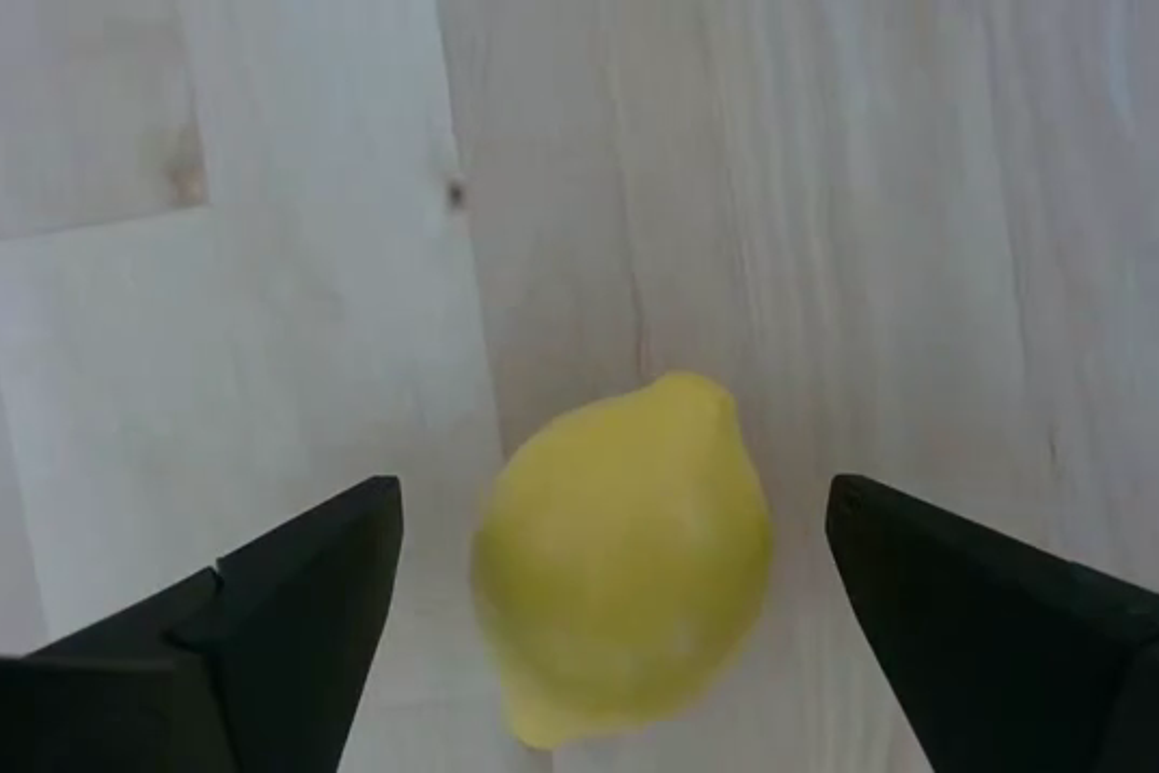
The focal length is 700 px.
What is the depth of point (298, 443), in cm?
12.6
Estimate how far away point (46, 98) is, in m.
0.12
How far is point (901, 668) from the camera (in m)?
0.09
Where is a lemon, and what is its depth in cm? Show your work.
Location: (622, 551)
Opposite edges: (572, 414), (670, 716)
Size in pixels = sqrt((670 - 572)^2 + (716 - 414)^2) = 318 px
Actual size ≈ 4.3 cm
Depth = focal length * actual size / size in pixels = 700 * 4.3 / 318 = 9.5 cm
